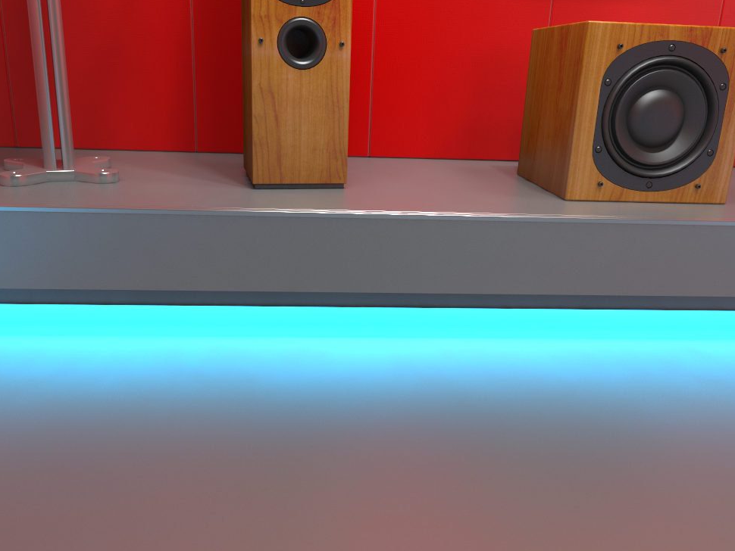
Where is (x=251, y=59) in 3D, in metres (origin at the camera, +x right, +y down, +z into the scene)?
(-0.23, -0.43, 1.34)

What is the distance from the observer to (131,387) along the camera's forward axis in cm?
108

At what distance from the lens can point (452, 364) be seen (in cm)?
121

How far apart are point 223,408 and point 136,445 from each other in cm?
15

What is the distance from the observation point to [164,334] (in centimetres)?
129

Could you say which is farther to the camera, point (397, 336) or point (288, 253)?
point (397, 336)

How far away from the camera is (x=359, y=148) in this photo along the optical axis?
1.97m

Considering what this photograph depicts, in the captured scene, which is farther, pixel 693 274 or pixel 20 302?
pixel 20 302

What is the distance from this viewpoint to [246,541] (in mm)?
745

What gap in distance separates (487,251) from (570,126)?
1.18 feet

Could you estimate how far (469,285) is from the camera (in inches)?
50.4

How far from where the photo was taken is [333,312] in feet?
4.72

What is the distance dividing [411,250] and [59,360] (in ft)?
2.14

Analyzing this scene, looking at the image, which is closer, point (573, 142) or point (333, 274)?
point (333, 274)

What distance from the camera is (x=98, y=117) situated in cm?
188

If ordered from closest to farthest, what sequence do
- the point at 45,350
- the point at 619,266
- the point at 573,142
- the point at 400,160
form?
the point at 45,350, the point at 619,266, the point at 573,142, the point at 400,160

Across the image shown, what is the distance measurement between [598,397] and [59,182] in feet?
3.74

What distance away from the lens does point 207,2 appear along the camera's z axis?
5.96 feet

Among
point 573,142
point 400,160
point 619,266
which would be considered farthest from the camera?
point 400,160

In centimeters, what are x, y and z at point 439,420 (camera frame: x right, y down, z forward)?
(11, 22, 102)

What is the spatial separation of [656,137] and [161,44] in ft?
4.24

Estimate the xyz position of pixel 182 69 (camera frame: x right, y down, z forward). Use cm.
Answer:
(-52, -57, 186)

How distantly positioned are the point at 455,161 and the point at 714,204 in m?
0.73
